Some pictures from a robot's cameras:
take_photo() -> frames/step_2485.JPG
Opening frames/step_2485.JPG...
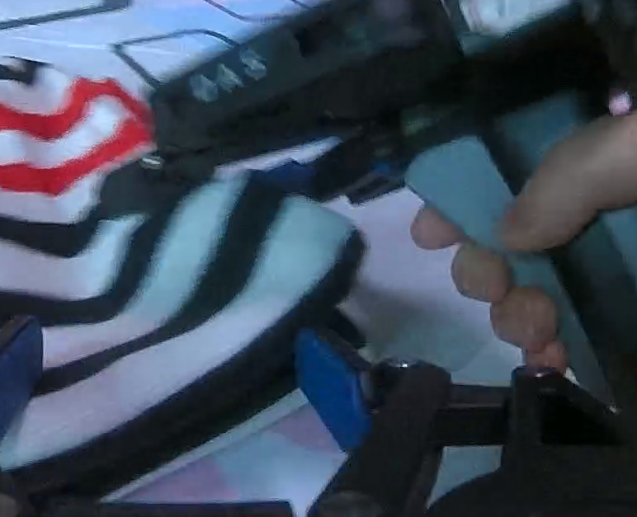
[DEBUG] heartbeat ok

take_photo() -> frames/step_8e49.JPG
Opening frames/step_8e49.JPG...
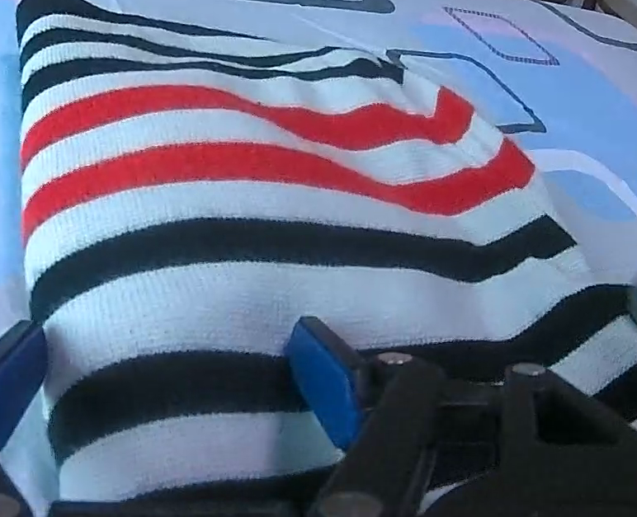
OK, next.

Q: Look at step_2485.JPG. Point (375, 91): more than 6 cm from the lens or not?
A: Yes
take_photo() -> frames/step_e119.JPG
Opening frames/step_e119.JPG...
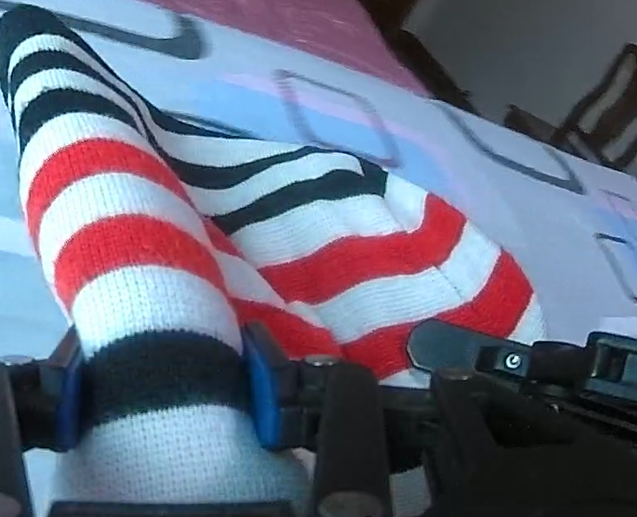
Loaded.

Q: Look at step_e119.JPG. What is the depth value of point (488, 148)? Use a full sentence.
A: The photo places point (488, 148) at a depth of 67.0 cm.
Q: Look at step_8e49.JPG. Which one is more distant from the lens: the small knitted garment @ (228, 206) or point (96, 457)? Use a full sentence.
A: Comparing the small knitted garment @ (228, 206) with point (96, 457), the object at greater depth is the small knitted garment @ (228, 206).
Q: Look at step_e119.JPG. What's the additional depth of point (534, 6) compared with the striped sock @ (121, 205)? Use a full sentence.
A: Relative to the camera, point (534, 6) is deeper than the striped sock @ (121, 205) by 269.3 cm.
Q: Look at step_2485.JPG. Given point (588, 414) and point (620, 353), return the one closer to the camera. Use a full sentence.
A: Between point (588, 414) and point (620, 353), the one more in the foreground is point (588, 414).
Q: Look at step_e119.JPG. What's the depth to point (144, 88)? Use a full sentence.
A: The camera sees point (144, 88) at a depth of 39.3 cm.
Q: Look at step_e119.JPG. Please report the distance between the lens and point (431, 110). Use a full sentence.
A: In camera coordinates, point (431, 110) has a depth of 65.6 cm.
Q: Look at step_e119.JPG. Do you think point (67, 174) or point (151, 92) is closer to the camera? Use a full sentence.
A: Between point (151, 92) and point (67, 174), the nearer to the camera turns out to be point (67, 174).
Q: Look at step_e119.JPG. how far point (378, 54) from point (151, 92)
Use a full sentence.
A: The 3D distance between point (378, 54) and point (151, 92) comes to 115.6 cm.
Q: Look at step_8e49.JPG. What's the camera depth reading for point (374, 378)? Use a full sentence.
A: The depth of point (374, 378) is 11.0 cm.
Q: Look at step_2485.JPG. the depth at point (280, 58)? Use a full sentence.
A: From the lens, point (280, 58) is about 13.6 cm away.
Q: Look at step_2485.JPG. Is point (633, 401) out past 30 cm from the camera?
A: No
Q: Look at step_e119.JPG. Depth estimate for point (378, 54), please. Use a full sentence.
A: Point (378, 54) appears at a camera distance of 145.1 cm.
